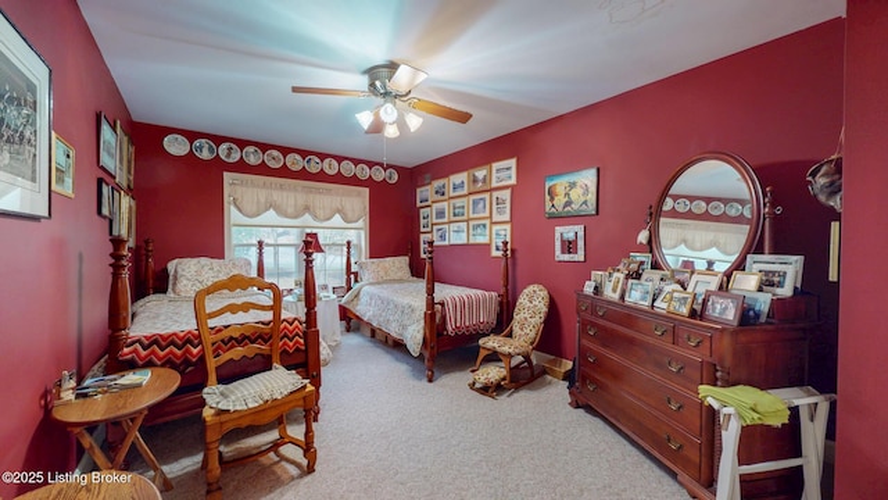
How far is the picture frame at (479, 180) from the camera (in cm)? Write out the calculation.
Endpoints: (479, 166), (479, 191)
True size: about 32.9 cm
Apparent size = 191 - 166 = 25 px
Focal length: about 330 px
Distance from the camera = focal length * true size / apparent size = 330 * 32.9 / 25 = 434.3 cm
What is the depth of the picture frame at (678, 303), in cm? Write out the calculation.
Endpoints: (668, 300), (692, 305)
True size: about 14.1 cm
Apparent size = sqrt((692 - 668)^2 + (305 - 300)^2) = 25 px
Distance from the camera = focal length * true size / apparent size = 330 * 14.1 / 25 = 186.1 cm
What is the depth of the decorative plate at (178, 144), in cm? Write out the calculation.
Endpoints: (162, 144), (190, 144)
True size: about 33.3 cm
Apparent size = 190 - 162 = 28 px
Distance from the camera = focal length * true size / apparent size = 330 * 33.3 / 28 = 392.5 cm
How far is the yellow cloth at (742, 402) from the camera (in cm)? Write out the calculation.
Endpoints: (702, 401), (788, 404)
True size: about 36.5 cm
Apparent size = sqrt((788 - 702)^2 + (404 - 401)^2) = 86 px
Distance from the camera = focal length * true size / apparent size = 330 * 36.5 / 86 = 140.1 cm
